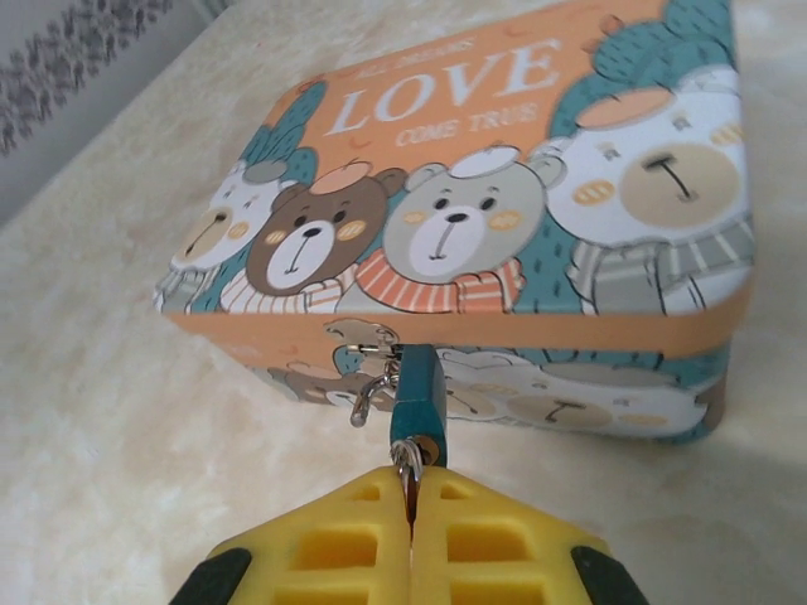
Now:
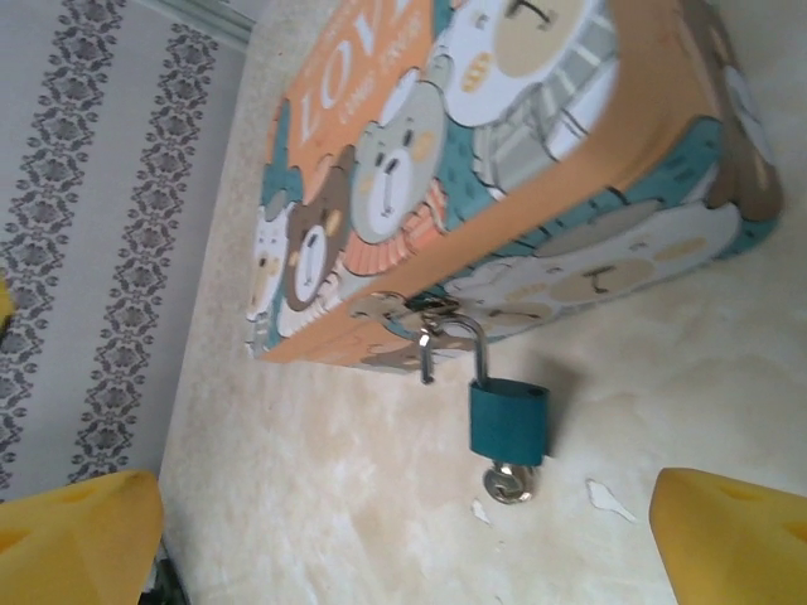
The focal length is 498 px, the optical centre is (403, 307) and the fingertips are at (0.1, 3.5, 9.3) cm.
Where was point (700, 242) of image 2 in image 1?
[662, 422]
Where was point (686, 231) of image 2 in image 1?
[664, 409]
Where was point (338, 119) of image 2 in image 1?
[393, 137]
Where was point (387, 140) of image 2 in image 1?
[458, 192]
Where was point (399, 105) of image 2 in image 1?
[484, 169]
